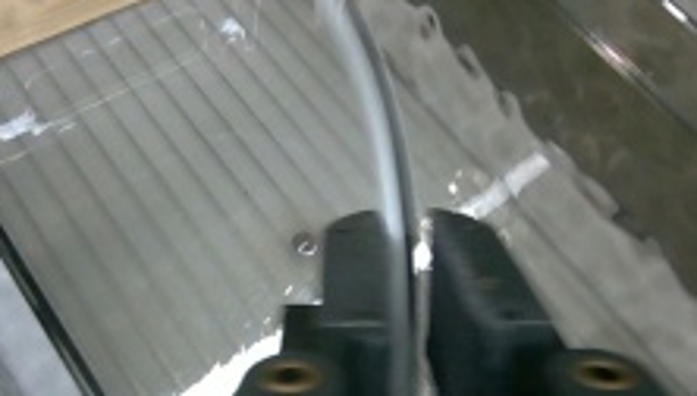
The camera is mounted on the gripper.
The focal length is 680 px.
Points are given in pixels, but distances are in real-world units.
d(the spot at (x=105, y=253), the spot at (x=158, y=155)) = 0.04 m
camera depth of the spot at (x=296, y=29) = 0.27 m
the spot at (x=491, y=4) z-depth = 0.23 m
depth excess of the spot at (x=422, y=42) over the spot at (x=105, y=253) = 0.05 m
